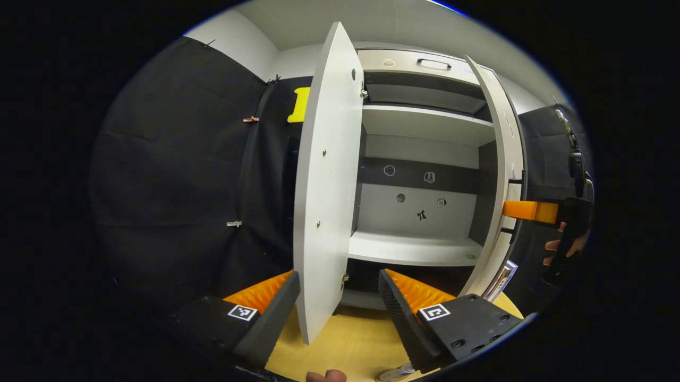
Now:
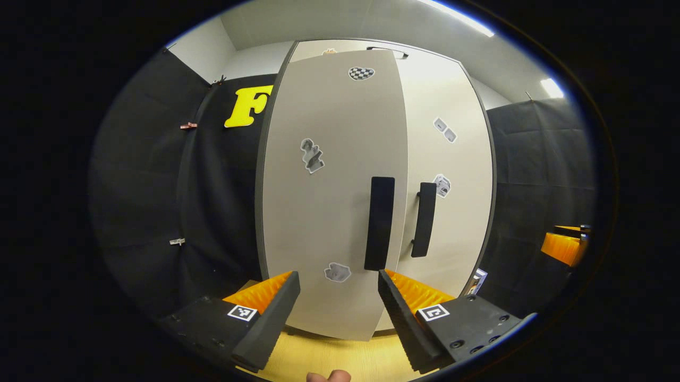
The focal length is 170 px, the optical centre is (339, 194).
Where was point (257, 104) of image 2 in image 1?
hidden
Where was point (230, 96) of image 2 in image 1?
[290, 94]
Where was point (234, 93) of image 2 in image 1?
[293, 92]
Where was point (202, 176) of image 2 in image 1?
[264, 166]
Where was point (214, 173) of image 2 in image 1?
[278, 163]
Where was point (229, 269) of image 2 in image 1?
[281, 252]
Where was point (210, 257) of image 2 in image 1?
[263, 240]
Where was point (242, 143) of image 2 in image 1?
hidden
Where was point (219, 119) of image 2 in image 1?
[281, 115]
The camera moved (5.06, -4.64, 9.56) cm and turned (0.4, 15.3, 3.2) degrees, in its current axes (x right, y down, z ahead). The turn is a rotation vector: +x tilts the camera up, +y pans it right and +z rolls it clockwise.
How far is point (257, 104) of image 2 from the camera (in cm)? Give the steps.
Same point in image 1: hidden, so can't triangulate
Estimated depth ≈ 75.0 cm
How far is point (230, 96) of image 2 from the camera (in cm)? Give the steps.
Same point in image 1: (290, 94)
Lens distortion: too large to triangulate
Estimated depth ≈ 71.3 cm
